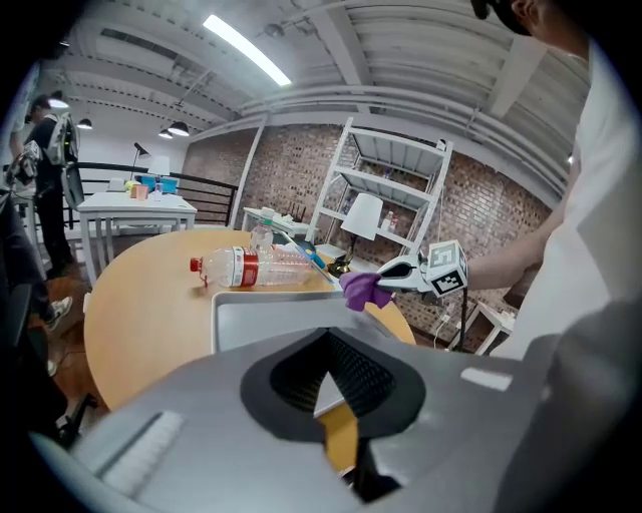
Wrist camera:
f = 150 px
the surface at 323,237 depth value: 209 centimetres.
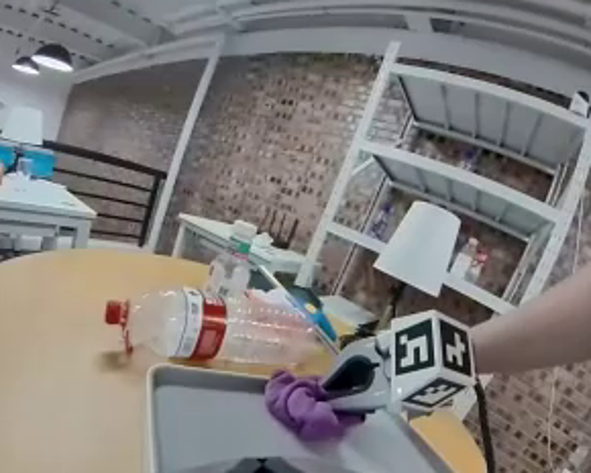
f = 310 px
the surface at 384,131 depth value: 210 centimetres.
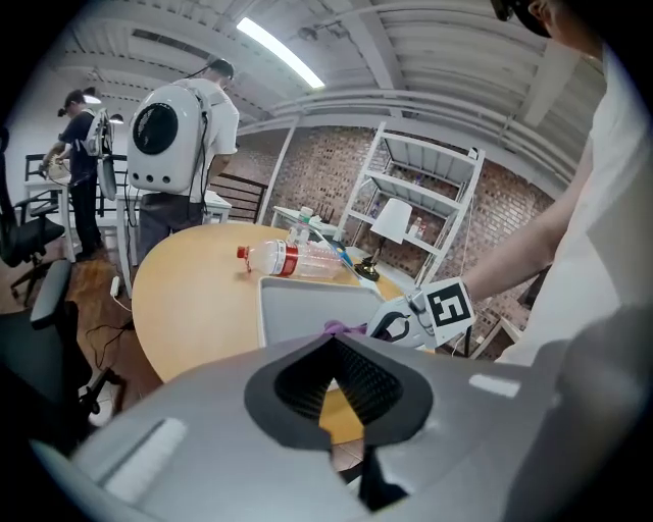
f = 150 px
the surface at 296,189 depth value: 250 centimetres.
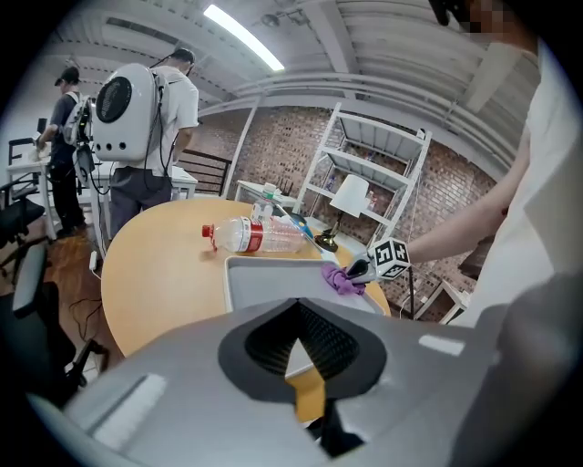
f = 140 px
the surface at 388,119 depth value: 134 centimetres.
